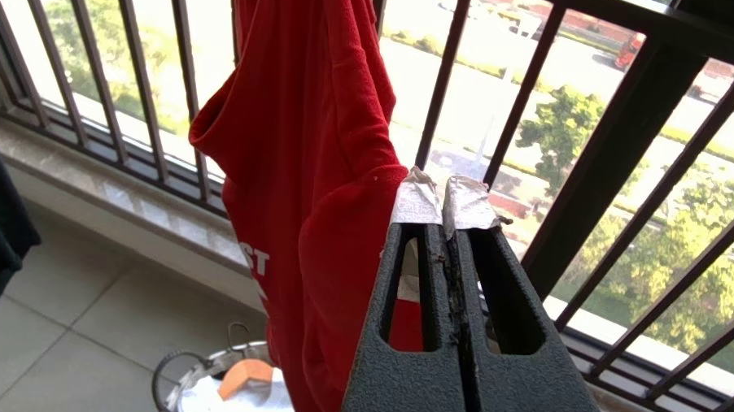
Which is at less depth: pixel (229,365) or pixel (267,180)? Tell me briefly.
Going with pixel (267,180).
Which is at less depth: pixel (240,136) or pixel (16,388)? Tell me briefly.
Going with pixel (240,136).
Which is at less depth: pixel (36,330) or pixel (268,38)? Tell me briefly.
Going with pixel (268,38).
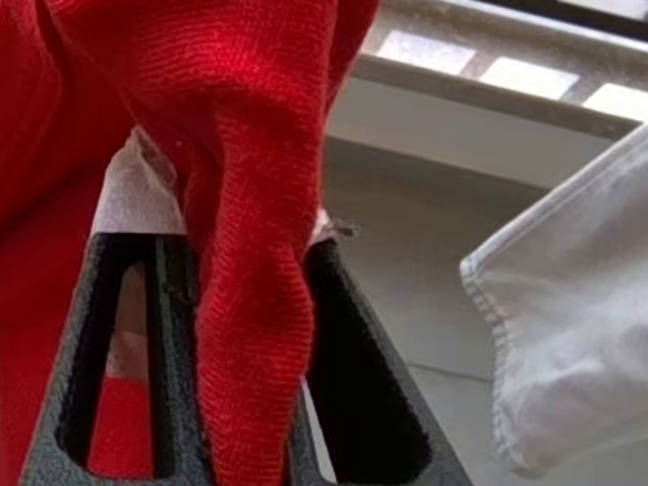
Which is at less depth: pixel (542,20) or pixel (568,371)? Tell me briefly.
Going with pixel (568,371).
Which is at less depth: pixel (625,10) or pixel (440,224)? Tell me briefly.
Going with pixel (625,10).
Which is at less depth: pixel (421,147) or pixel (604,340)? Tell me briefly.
Going with pixel (604,340).
